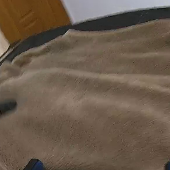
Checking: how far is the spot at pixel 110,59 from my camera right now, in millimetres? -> 243 millimetres
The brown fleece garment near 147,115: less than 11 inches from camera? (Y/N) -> Y
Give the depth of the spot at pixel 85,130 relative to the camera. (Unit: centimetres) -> 14.3 centimetres
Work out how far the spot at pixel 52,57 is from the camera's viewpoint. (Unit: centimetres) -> 33.7 centimetres
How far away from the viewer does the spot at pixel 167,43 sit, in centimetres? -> 21.3 centimetres
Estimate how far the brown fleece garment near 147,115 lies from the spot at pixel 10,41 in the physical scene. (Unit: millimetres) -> 1510 millimetres
